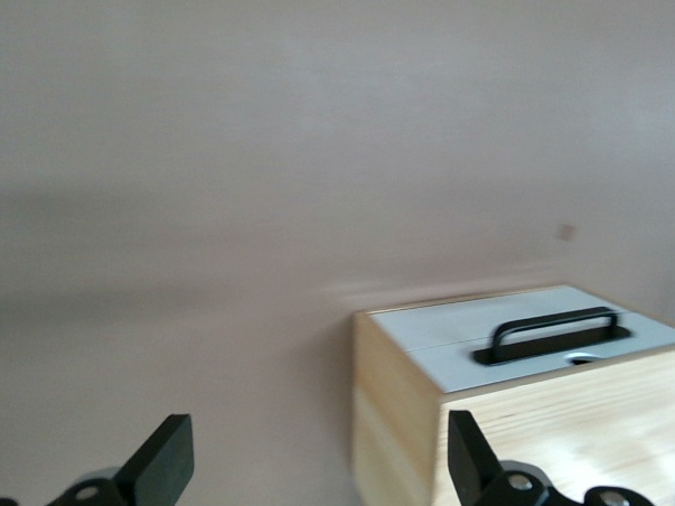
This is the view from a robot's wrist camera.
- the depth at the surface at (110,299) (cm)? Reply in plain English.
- From the viewpoint of this photo, the surface at (110,299) is 44.4 cm away.
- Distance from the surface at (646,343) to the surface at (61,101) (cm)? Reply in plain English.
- Measured point to point, the surface at (61,101) and the surface at (646,343) are 61.8 cm apart.
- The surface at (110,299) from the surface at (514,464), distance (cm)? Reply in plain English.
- The real-world distance between the surface at (110,299) and the surface at (514,464) is approximately 42.6 cm.
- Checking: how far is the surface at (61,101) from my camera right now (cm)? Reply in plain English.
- The depth of the surface at (61,101) is 38.9 cm.
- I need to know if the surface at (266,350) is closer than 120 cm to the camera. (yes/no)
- yes
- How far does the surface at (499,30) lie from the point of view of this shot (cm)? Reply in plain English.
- Along the camera's viewing axis, the surface at (499,30) is 49.9 cm out.
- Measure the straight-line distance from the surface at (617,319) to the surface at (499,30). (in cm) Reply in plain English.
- The Euclidean distance from the surface at (617,319) to the surface at (499,30) measures 35.2 cm.
